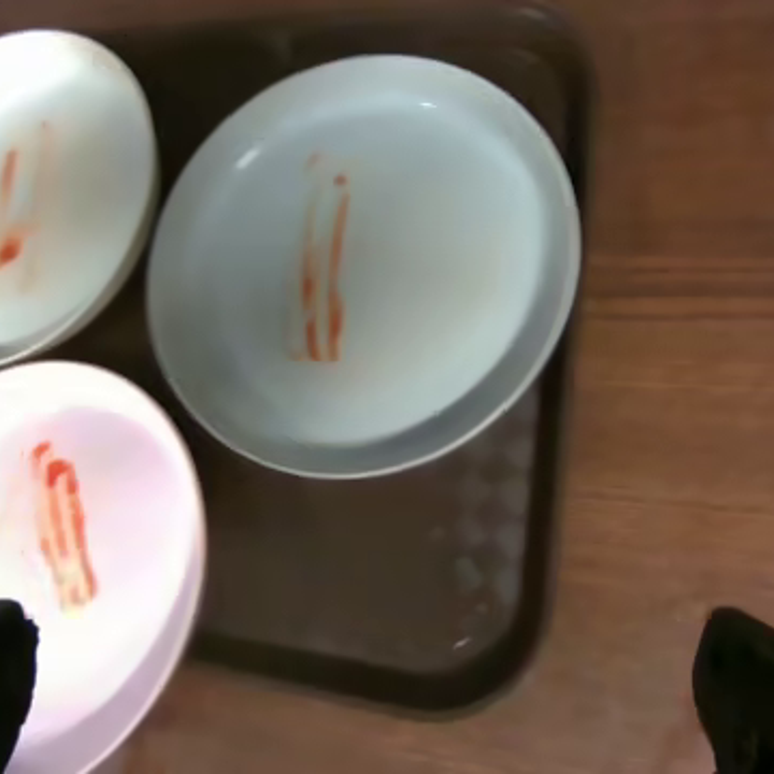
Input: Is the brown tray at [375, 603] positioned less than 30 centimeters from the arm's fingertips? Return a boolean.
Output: True
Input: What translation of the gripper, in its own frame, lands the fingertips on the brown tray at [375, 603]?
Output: Right: 0.5 centimeters, down: 12.5 centimeters, forward: 14.7 centimeters
